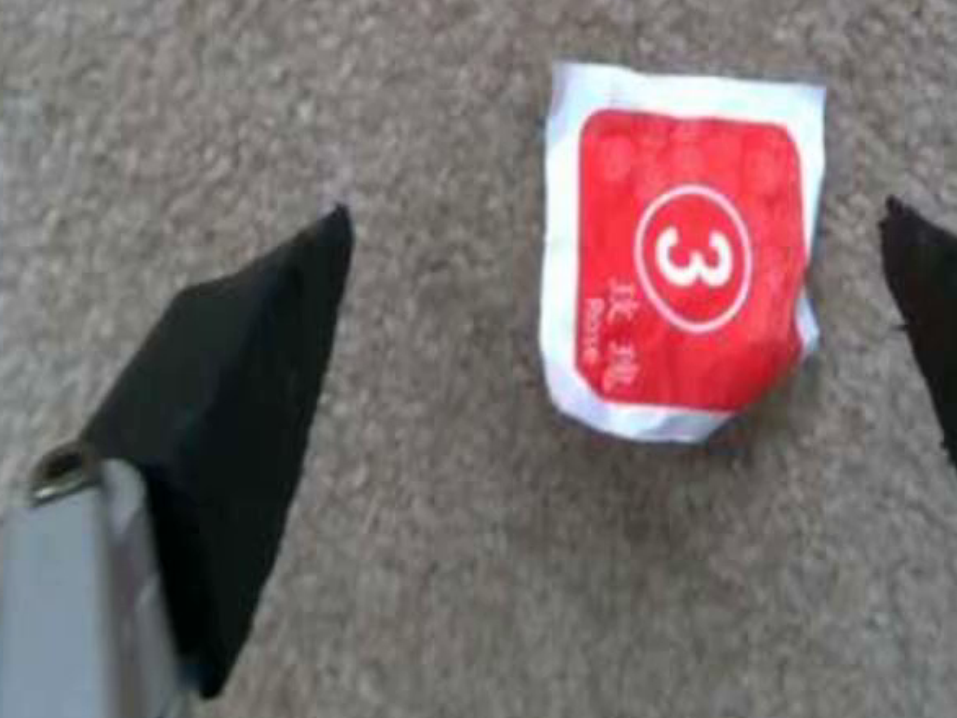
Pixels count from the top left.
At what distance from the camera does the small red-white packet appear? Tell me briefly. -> Somewhere near 13.5 cm.
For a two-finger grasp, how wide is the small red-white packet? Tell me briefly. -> Around 4.4 cm, I'd say.
